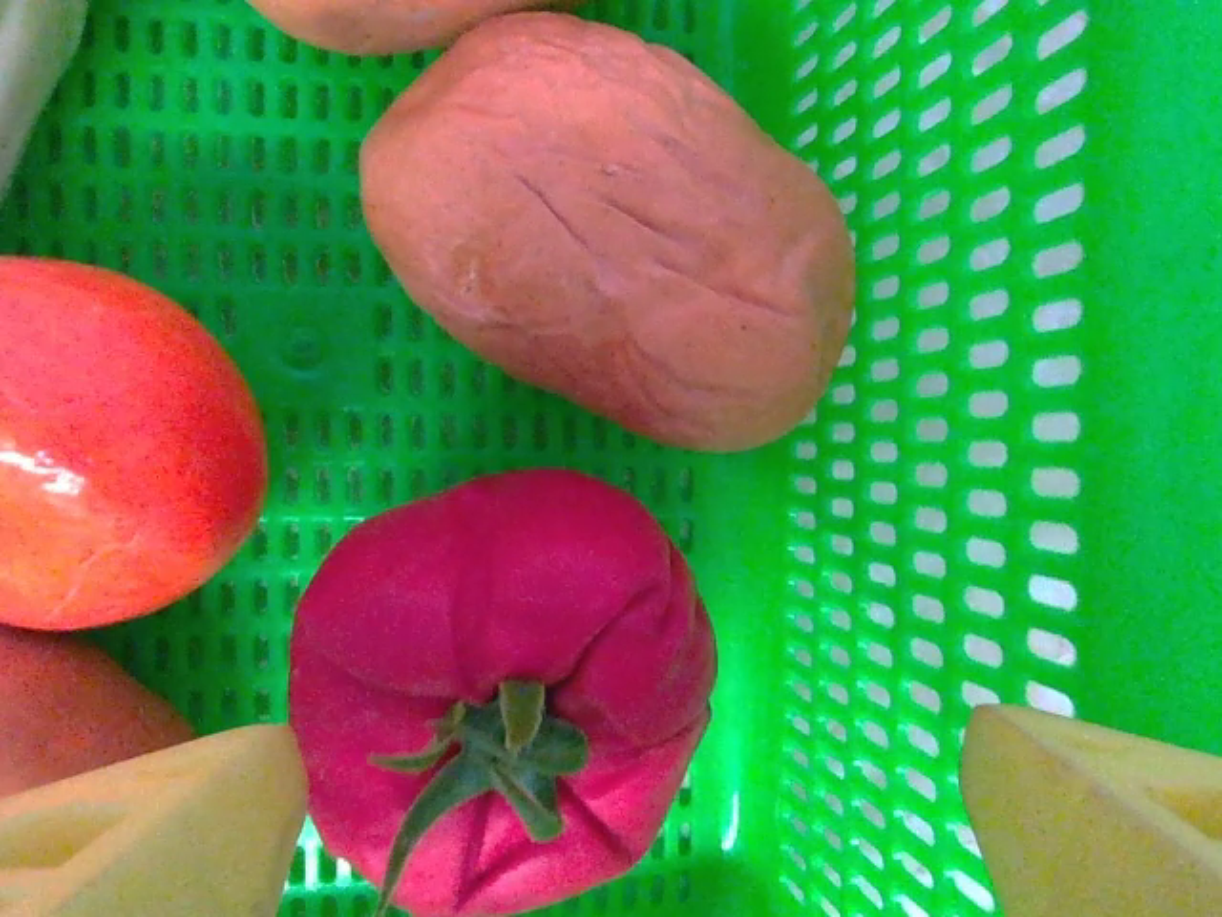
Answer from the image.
For a two-finger grasp, how wide is the potato located at <579, 205>?
approx. 5.8 centimetres
Report the longest visible dimension of the potato located at <579, 205>.
approx. 8.6 centimetres
I'd like the distance from the camera to the potato located at <579, 205>.
approx. 11.3 centimetres
What's the distance from my viewpoint to the food located at <134, 457>?
approx. 10.8 centimetres
